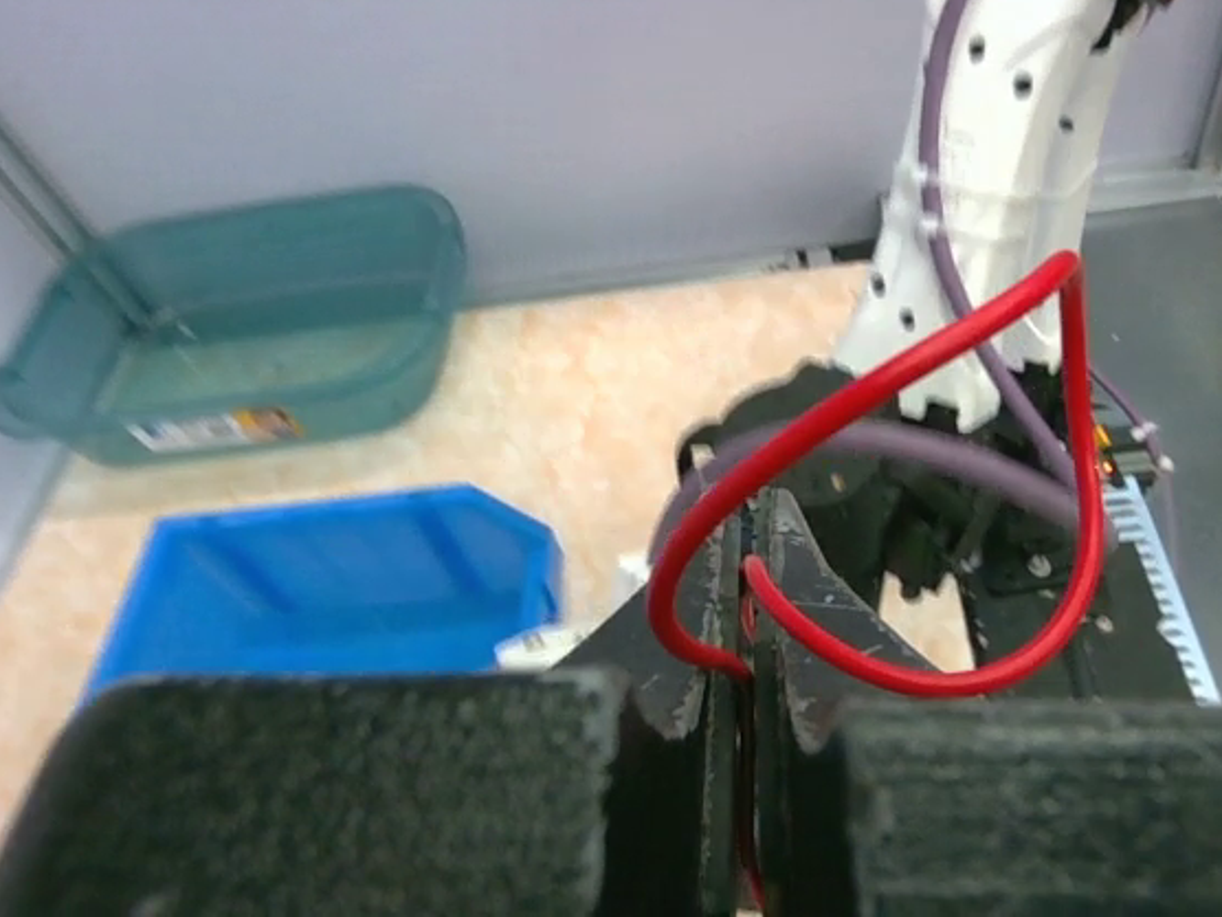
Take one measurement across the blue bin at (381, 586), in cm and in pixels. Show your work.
Physical size ≈ 25.1 cm
Opposite edges: (124, 600), (559, 572)
Size in the image = √((559 - 124)² + (600 - 572)²) = 436 px
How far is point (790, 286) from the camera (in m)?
0.818
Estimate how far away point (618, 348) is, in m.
0.795
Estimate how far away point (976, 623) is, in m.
0.601
